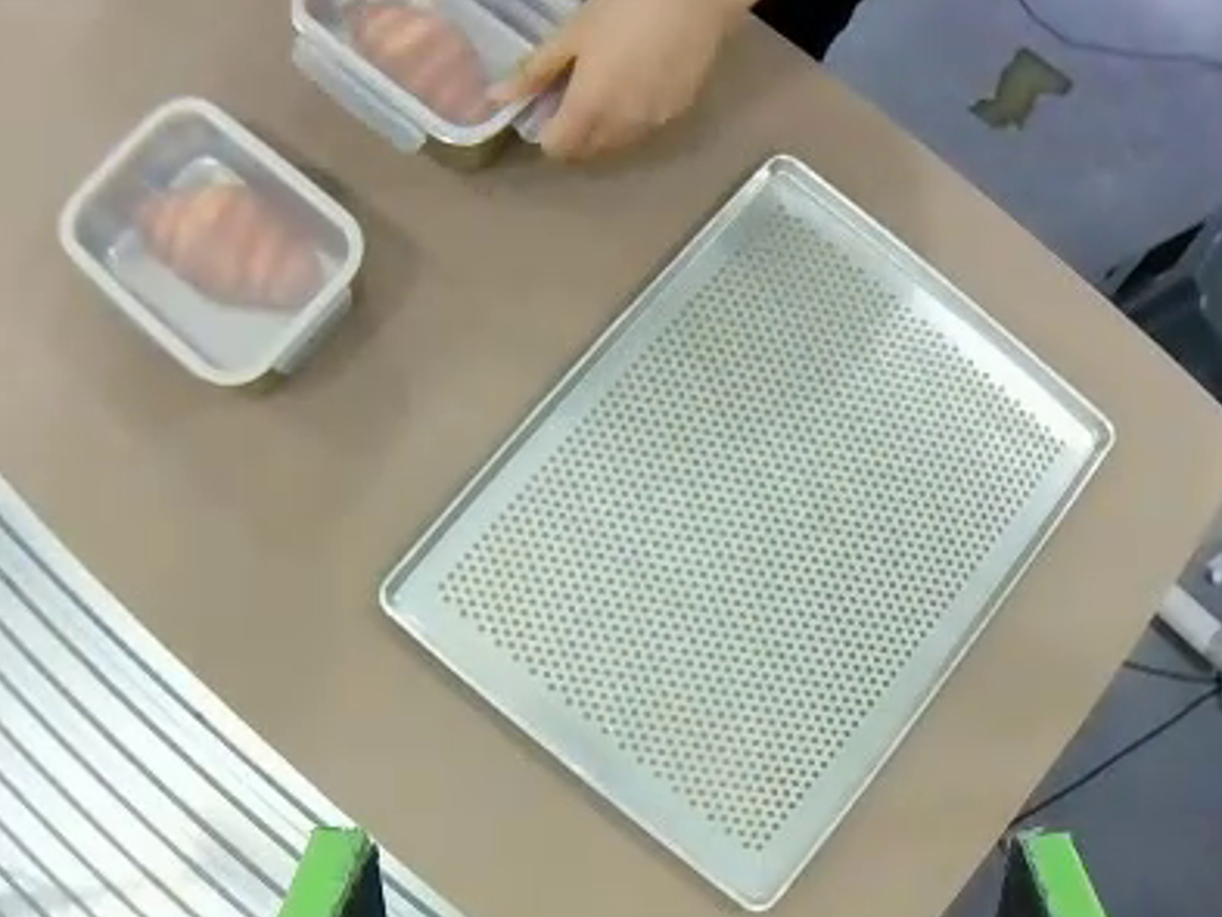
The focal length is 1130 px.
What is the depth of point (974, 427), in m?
0.737
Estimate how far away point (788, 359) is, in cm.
72.9
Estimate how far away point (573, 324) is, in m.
0.715
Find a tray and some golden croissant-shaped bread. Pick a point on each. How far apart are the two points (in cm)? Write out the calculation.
Tray: at (729, 561), depth ~ 70.3 cm
Golden croissant-shaped bread: at (216, 234), depth ~ 65.2 cm
Offset in the image plane ~ 38.4 cm
Depth offset = 70.3 - 65.2 = 5.1 cm
Distance = sqrt(offset in the image plane**2 + depth offset**2) = sqrt(38.4**2 + 5.1**2) = 38.7 cm
